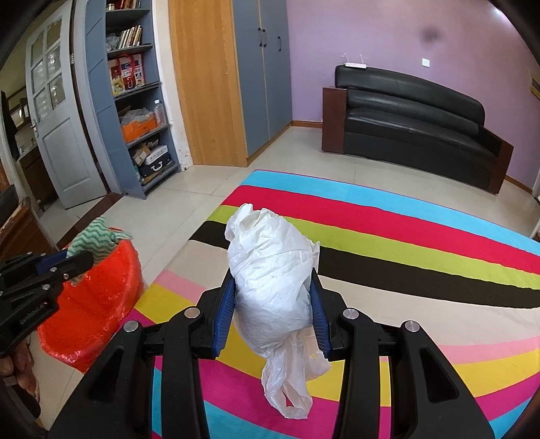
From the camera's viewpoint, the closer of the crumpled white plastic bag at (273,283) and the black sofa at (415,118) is the crumpled white plastic bag.
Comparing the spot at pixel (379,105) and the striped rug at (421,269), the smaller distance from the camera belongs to the striped rug at (421,269).
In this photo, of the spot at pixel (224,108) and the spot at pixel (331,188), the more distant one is the spot at pixel (224,108).
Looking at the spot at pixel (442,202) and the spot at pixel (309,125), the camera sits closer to the spot at pixel (442,202).
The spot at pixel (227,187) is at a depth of 123.4 cm.
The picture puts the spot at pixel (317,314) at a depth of 8.6 cm.
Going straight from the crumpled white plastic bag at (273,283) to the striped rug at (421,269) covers 23.0 cm.
